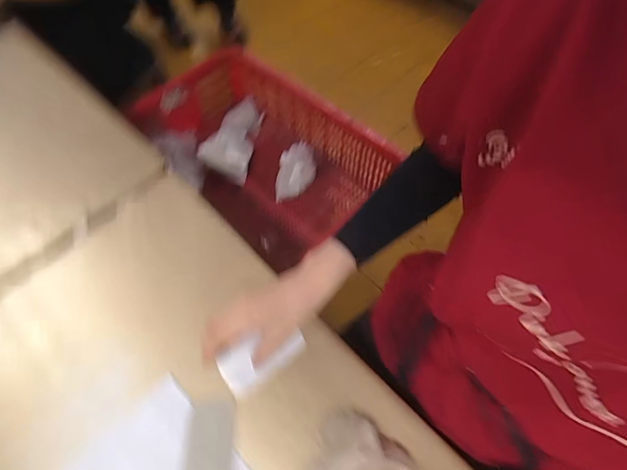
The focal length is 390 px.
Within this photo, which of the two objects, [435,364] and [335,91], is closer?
[435,364]

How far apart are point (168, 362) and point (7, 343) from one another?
0.205 m

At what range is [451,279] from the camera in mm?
353

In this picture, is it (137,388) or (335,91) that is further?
(335,91)

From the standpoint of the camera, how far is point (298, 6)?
5.552 feet

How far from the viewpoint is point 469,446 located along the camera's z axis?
16.70 inches

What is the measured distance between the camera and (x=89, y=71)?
1.349 metres

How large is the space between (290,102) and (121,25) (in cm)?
78.3

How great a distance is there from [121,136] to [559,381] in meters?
0.627

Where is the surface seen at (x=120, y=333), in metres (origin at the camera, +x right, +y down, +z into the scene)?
(-0.242, 0.123, 0.477)

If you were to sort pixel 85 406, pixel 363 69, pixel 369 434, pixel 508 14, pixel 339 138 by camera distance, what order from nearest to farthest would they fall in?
pixel 508 14 → pixel 369 434 → pixel 85 406 → pixel 339 138 → pixel 363 69

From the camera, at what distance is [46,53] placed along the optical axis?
677 millimetres

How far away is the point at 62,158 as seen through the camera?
22.57 inches

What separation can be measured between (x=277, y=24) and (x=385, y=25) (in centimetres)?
47.9

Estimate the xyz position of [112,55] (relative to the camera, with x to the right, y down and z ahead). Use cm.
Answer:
(-72.6, -65.0, 137.7)

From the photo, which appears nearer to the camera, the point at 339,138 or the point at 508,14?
the point at 508,14

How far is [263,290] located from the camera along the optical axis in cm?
42.6

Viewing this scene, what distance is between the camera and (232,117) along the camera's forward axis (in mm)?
1048

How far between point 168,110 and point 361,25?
1053 mm

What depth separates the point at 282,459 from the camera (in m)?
0.416

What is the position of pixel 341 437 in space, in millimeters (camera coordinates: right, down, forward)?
(28, 204, 401)

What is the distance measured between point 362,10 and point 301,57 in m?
0.312

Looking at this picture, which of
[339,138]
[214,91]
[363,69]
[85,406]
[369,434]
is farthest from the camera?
[363,69]
